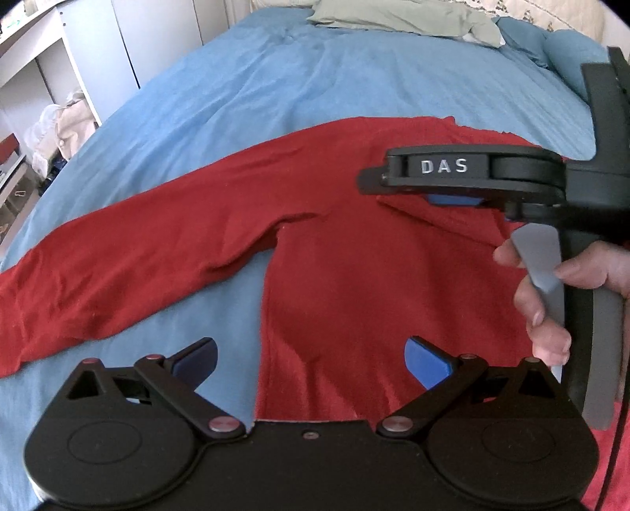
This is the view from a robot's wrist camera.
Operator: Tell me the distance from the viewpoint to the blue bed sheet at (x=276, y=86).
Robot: 37.3 cm, roughly.
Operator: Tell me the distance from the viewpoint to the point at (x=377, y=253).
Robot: 20.8 cm, roughly.
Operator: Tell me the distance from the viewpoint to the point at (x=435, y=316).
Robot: 18.1 cm, roughly.
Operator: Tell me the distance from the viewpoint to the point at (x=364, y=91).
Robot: 36.3 cm, roughly.
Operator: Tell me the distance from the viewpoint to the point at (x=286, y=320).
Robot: 17.9 cm, roughly.
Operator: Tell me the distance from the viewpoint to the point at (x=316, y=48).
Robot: 48.5 cm, roughly.
